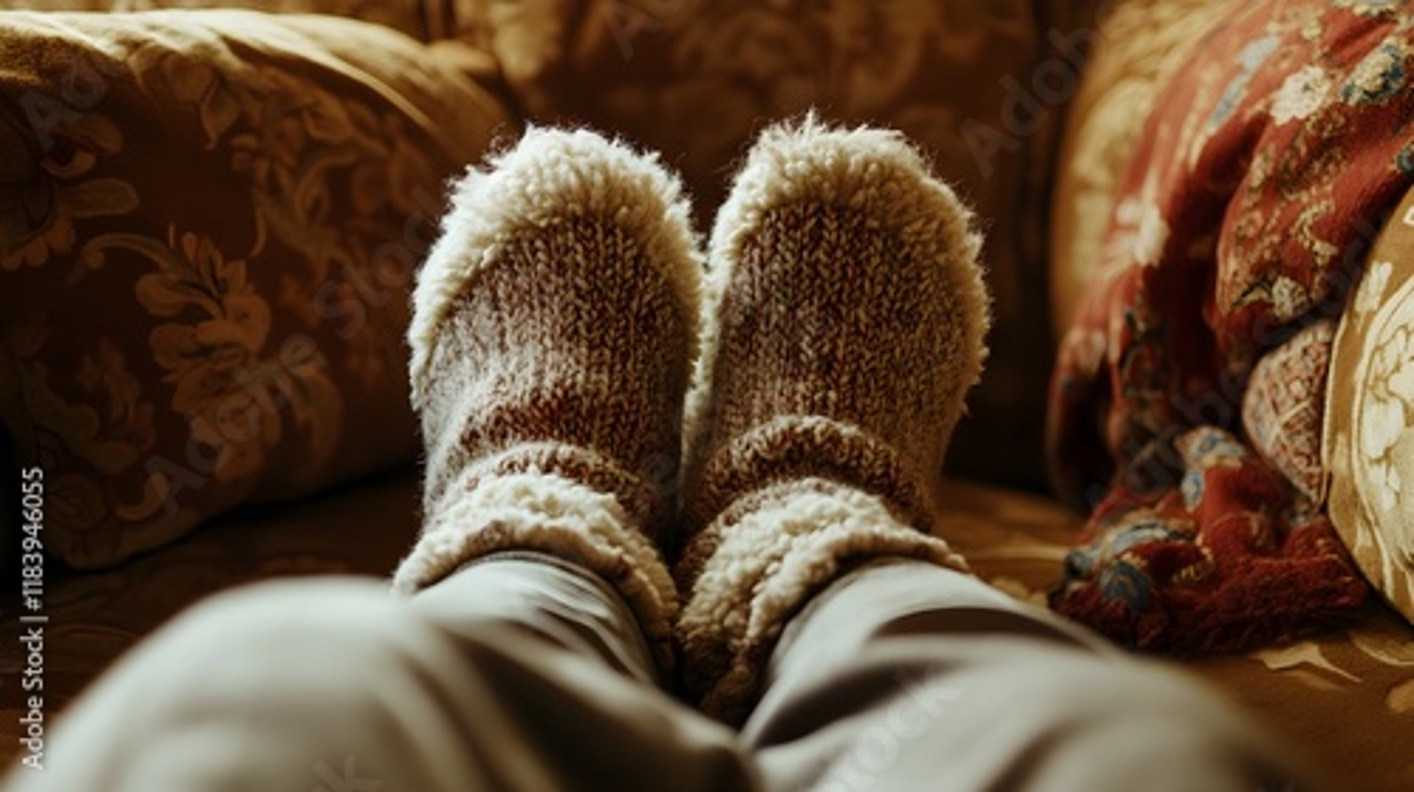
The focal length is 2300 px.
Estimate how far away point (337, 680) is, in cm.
62.3
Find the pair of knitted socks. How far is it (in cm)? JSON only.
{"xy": [697, 380], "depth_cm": 101.3}
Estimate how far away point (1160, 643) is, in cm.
88.9
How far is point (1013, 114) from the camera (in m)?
1.136
